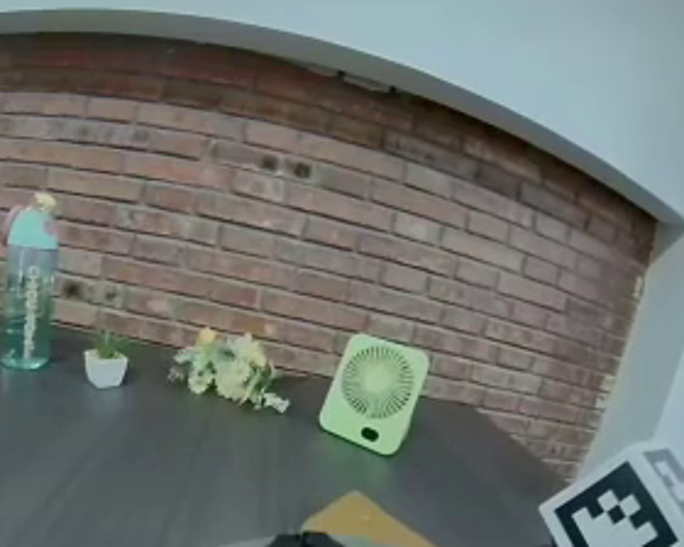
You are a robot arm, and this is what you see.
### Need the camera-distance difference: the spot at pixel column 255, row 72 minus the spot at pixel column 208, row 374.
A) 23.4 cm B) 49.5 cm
A)

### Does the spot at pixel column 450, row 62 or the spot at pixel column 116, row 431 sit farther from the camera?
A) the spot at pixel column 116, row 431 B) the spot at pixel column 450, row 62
B)

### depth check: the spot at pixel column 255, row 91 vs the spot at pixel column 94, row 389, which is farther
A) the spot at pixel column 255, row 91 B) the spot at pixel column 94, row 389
A)

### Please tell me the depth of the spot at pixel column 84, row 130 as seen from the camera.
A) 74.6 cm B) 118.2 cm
A)

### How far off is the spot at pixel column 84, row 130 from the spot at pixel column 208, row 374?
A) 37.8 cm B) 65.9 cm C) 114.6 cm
B)

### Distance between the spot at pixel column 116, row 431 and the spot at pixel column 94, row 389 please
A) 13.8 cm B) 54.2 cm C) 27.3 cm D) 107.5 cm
A)

